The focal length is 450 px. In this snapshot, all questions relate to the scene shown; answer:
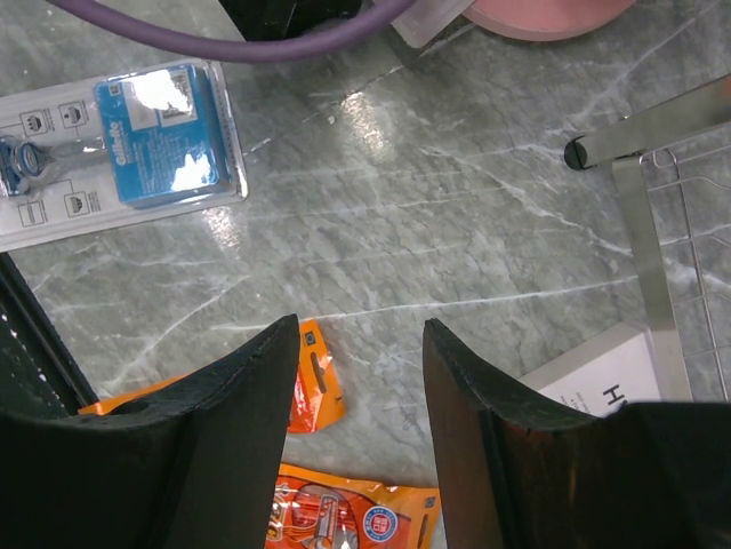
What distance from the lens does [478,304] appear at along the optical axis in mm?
331

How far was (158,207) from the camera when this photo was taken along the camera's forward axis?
0.322 meters

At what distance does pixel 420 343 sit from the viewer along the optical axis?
33.3 centimetres

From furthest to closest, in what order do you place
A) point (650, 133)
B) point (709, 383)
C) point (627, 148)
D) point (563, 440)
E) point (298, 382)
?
1. point (709, 383)
2. point (298, 382)
3. point (627, 148)
4. point (650, 133)
5. point (563, 440)

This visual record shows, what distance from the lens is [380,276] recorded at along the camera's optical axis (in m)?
0.329

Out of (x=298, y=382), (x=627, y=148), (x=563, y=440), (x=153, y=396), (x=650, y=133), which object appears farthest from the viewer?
(x=298, y=382)

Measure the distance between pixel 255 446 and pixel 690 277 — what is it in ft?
1.149

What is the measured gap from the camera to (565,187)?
322 mm

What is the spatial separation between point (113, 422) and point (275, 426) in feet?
0.193

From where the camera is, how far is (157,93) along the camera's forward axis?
29.4cm

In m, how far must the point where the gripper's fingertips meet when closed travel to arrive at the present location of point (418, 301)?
0.185

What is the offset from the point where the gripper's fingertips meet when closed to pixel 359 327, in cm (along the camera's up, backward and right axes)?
(-2.3, -18.3, -0.5)

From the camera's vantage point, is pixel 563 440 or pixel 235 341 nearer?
pixel 563 440

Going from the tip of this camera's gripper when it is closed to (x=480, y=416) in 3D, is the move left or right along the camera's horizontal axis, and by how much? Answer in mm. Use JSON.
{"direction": "right", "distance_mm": 22}

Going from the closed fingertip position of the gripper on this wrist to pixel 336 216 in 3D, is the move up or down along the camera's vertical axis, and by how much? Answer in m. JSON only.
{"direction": "up", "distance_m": 0.058}

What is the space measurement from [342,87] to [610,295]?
0.809 ft

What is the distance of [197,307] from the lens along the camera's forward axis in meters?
0.331

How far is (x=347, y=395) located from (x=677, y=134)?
10.27 inches

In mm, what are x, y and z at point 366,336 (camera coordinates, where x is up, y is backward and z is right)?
(-48, -333, -6)

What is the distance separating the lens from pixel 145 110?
295 mm

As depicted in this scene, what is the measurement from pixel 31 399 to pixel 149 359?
0.096m

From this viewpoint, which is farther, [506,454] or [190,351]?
[190,351]

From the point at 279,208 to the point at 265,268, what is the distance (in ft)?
0.145

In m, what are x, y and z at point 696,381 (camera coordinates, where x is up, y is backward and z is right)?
(-0.083, -0.335, 0.244)

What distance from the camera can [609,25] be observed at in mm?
312

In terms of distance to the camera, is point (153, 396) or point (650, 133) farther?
point (650, 133)

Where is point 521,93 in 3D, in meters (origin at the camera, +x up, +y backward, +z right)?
(0.126, -0.316, 0.104)
